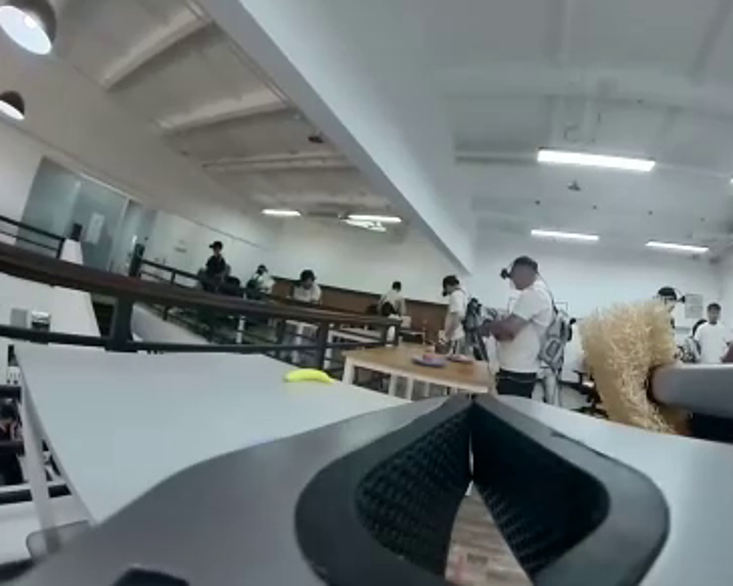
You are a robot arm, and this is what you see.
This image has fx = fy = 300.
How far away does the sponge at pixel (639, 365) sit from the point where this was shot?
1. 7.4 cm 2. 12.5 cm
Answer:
2.
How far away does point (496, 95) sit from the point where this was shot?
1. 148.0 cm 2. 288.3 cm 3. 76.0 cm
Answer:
2.
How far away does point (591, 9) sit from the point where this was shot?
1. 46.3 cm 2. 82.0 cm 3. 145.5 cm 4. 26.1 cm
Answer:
3.
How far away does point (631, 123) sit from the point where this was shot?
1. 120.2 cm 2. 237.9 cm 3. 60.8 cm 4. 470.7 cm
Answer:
2.
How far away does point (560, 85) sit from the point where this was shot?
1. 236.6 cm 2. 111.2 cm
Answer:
1.
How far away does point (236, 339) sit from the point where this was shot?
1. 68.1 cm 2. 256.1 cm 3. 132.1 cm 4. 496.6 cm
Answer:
4.
